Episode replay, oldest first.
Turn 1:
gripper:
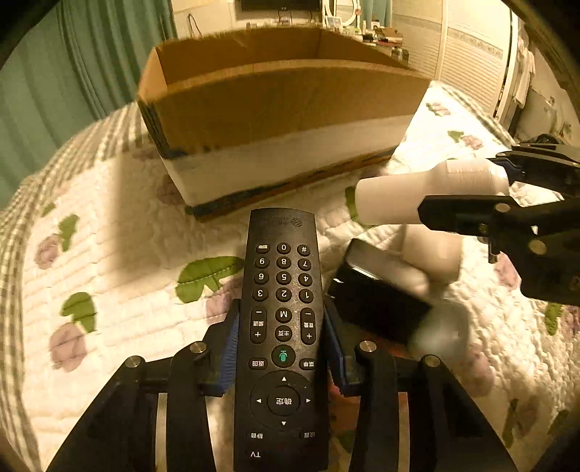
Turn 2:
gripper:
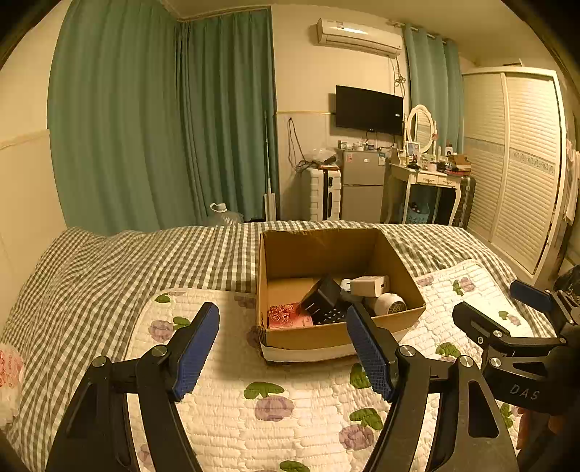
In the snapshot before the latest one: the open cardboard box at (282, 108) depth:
11 cm.
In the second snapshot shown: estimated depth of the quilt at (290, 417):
22 cm.
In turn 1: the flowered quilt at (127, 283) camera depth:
13 cm.
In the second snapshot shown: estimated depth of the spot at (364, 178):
175 cm.
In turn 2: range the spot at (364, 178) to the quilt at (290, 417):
187 cm.
